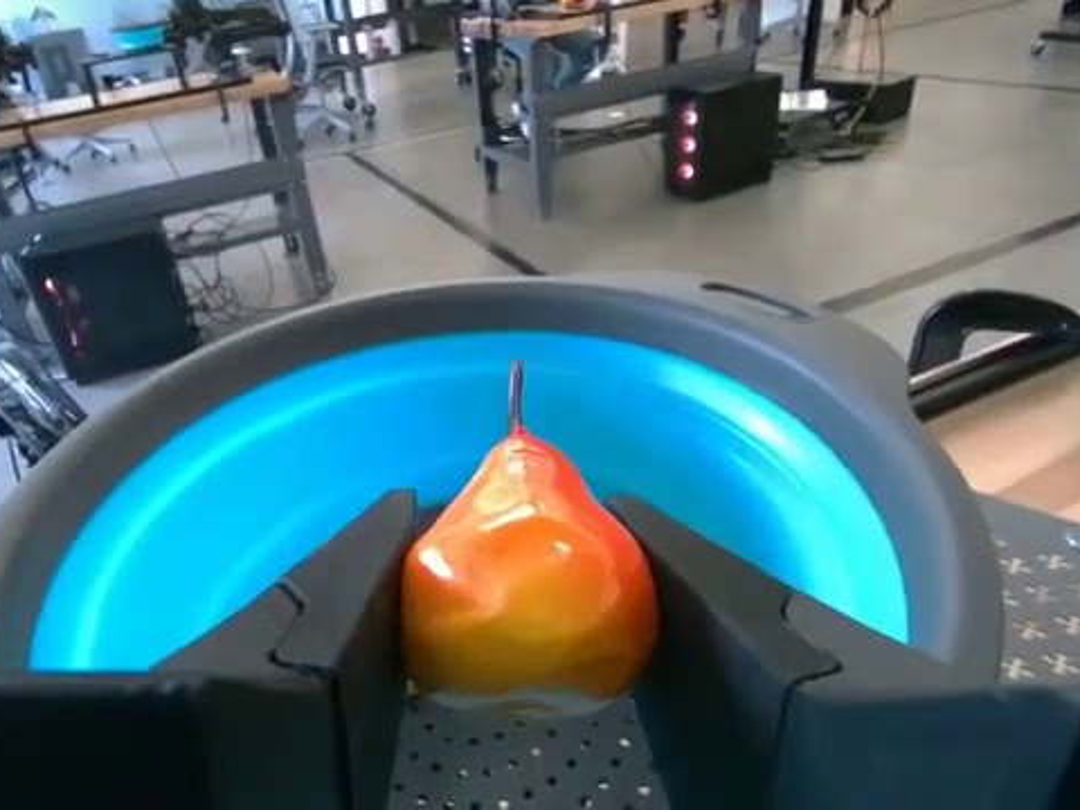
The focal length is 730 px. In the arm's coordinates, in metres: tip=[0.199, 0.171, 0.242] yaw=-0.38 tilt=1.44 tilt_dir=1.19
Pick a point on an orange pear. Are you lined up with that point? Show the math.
Orange pear: at (529, 572)
Going straight down, the gripper lands at: (508, 537)
Gap right in the picture: about 0.001 m
Gap up in the picture: about -0.023 m
Picture right, in the arm's axes = (cos(yaw), sin(yaw)) = (cos(-0.38), sin(-0.38)) = (0.929, -0.371)
Picture up, in the arm's axes = (-sin(yaw), cos(yaw)) = (0.371, 0.929)
Move = gap right * picture right + gap up * picture up = 0.001 * (0.929, -0.371) + (-0.023) * (0.371, 0.929) = (-0.008, -0.022) m
Goal = tip + move = (0.199, 0.171) + (-0.008, -0.022) = (0.191, 0.149) m
Length of the move = sqrt((-0.008)^2 + (-0.022)^2) = 0.023 m
Lined up (within 0.02 m)? 0.023 >= 0.02, so no
